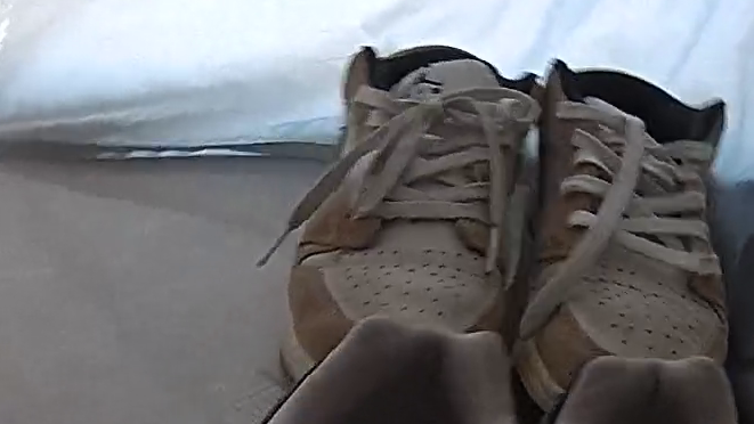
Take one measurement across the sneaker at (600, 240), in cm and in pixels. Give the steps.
True size: about 7.5 cm
Opposite edges: (538, 234), (714, 252)
Size in pixels = sqrt((714 - 538)^2 + (252 - 234)^2) = 177 px
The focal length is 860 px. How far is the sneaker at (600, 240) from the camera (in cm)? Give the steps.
Depth = focal length * true size / size in pixels = 860 * 7.5 / 177 = 36.4 cm
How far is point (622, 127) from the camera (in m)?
0.367
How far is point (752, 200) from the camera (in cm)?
49.0
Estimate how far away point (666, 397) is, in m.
0.213
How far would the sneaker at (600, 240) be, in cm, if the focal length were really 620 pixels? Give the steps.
Depth = focal length * true size / size in pixels = 620 * 7.5 / 177 = 26.3 cm
